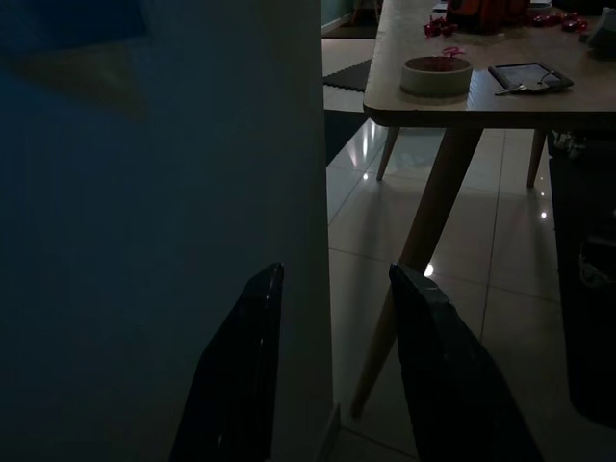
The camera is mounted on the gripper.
Prompt: Report the depth value at pixel column 411, row 102.
Response: 45.4cm.

Prompt: Seen from the camera, which is farther off, pixel column 290, row 125 or pixel column 604, row 92?
Response: Pixel column 604, row 92.

Prompt: Pixel column 554, row 98 or pixel column 501, row 26, farther from camera?
Response: Pixel column 501, row 26.

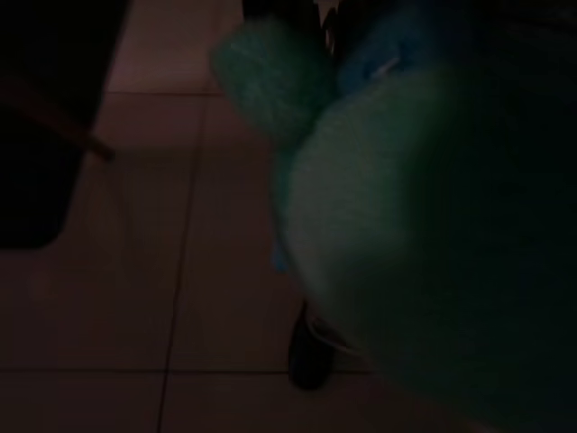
Prompt: Report the depth value at pixel column 286, row 363.
Response: 57.0cm.

Prompt: Seen from the camera, which is farther off, pixel column 325, row 110 or pixel column 159, row 336?
Response: Pixel column 159, row 336.

Prompt: Pixel column 159, row 371 or pixel column 319, row 107, farther from camera?
Response: Pixel column 159, row 371.

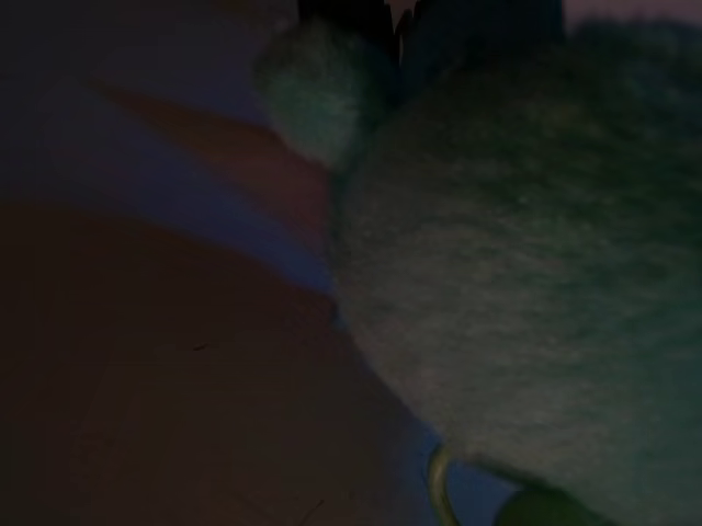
Prompt: Report the depth value at pixel column 505, row 22.
Response: 6.9cm.

